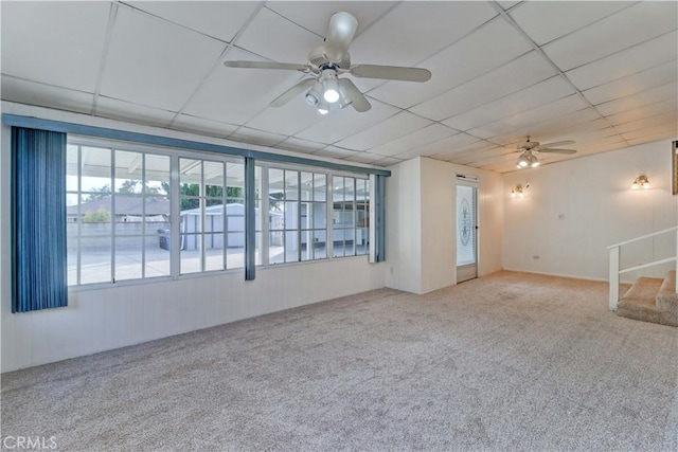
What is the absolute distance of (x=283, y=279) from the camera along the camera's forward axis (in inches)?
178

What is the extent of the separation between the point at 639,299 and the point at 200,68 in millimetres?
5912

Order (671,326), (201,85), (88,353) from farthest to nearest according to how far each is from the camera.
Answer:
(671,326) > (88,353) > (201,85)

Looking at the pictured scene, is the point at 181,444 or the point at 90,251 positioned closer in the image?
the point at 181,444

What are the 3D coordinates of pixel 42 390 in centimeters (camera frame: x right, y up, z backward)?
(-238, -132, -240)

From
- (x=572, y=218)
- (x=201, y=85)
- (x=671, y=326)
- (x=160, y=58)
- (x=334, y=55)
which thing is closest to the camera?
(x=334, y=55)

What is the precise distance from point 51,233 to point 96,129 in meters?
1.10

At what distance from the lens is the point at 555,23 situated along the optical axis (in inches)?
75.4

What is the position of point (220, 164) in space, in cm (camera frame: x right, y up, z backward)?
(-159, 83, -402)

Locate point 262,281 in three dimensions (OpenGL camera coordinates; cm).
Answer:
(-111, -80, -430)

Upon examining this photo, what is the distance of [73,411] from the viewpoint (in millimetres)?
2129

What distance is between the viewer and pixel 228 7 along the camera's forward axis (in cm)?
168

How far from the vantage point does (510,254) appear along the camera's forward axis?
7355mm

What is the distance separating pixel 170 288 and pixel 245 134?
2097 mm

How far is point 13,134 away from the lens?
2705 millimetres

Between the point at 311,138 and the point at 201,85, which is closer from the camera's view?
the point at 201,85

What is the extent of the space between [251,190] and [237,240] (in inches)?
28.7

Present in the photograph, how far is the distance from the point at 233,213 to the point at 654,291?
6277 mm

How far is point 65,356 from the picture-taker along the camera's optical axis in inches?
115

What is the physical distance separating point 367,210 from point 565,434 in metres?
4.34

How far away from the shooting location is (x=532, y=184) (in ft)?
22.7

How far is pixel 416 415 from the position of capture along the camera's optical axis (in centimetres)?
204

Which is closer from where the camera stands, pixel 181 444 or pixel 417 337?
pixel 181 444
